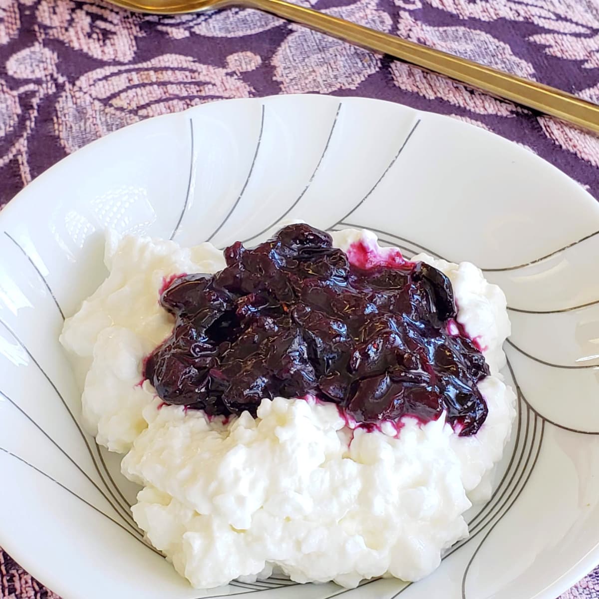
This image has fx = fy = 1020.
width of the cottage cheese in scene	11cm.
